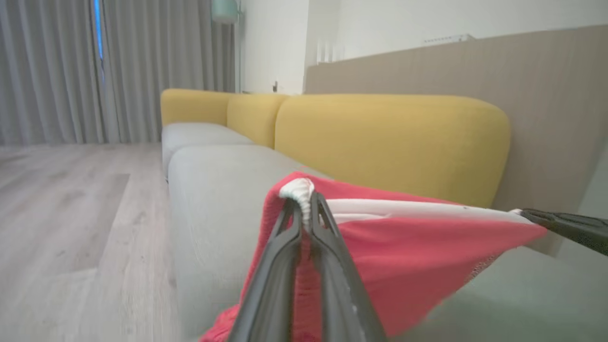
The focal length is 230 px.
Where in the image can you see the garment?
(417,247)

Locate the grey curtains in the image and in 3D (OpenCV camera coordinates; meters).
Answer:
[57,71], at (-2.597, -1.164, 2.290)

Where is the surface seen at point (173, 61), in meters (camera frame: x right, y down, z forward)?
(-1.601, -1.481, 2.793)

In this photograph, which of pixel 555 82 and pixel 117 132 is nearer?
pixel 555 82

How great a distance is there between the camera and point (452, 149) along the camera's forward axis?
0.597m

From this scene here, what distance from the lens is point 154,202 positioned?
134.1cm

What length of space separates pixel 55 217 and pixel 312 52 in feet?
5.925

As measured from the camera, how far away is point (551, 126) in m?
0.639

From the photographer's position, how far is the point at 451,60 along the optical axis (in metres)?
0.860

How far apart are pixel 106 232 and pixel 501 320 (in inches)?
53.48

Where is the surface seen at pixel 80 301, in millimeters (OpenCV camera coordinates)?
(-684, 366, 674)

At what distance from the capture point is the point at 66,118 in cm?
243.1

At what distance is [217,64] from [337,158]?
285.6cm

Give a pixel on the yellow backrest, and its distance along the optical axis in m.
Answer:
(394, 143), 0.728 m

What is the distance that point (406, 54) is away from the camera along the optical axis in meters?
1.012

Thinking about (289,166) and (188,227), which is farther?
(289,166)

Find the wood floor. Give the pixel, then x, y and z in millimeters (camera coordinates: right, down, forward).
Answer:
(61,200), at (-1371, 102, 1254)

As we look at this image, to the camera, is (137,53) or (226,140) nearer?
(226,140)

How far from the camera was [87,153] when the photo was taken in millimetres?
2192

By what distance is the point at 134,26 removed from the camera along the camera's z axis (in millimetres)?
2507

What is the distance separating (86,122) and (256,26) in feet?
7.149
